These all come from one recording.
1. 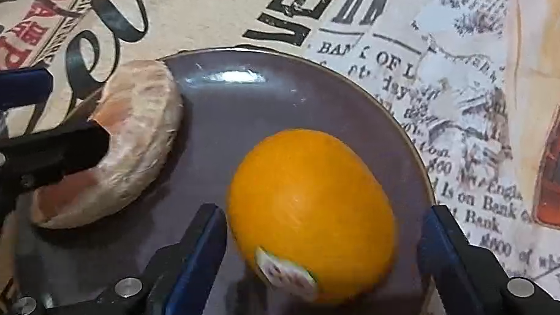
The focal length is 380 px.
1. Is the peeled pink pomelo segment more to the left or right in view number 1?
Left.
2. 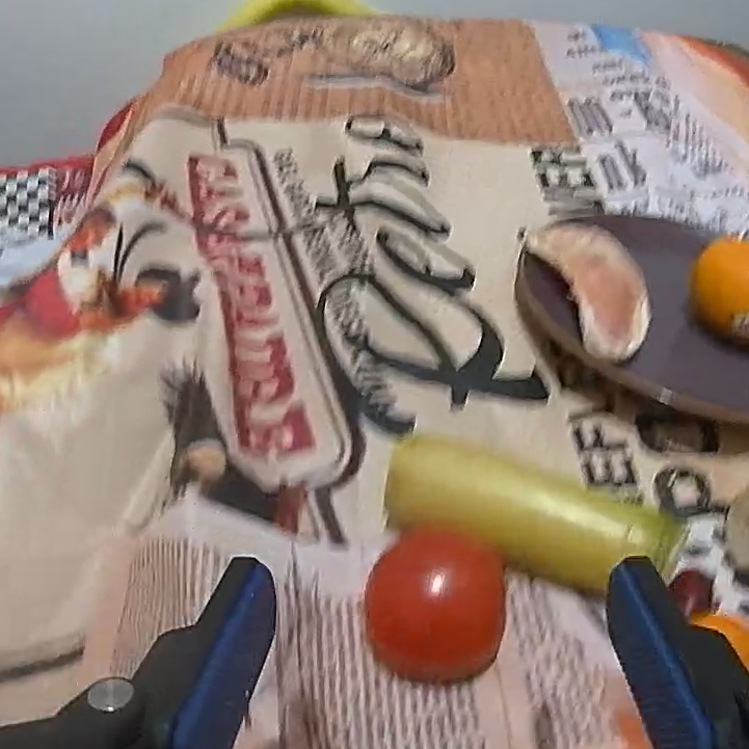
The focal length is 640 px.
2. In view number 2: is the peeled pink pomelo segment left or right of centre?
Right.
